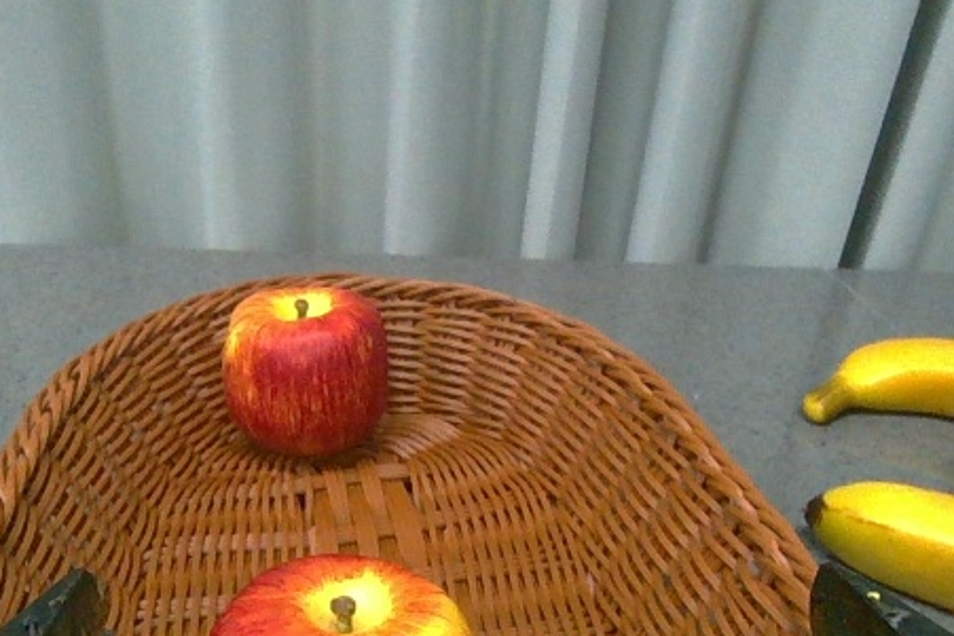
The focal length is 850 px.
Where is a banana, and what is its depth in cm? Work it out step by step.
Location: (931, 377)
Opposite edges: (921, 412), (922, 338)
Size in the image = √((922 − 921)² + (412 − 338)²) = 74 px
Actual size ≈ 3.9 cm
Distance from the camera = focal length × actual size ÷ size in the image = 850 × 3.9 ÷ 74 = 44.8 cm
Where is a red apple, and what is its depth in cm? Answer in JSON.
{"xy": [307, 358], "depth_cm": 32.4}
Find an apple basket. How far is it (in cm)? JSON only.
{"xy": [538, 472], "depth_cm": 36.1}
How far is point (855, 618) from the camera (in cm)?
9.2
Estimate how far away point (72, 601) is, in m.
0.089
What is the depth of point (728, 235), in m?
0.662
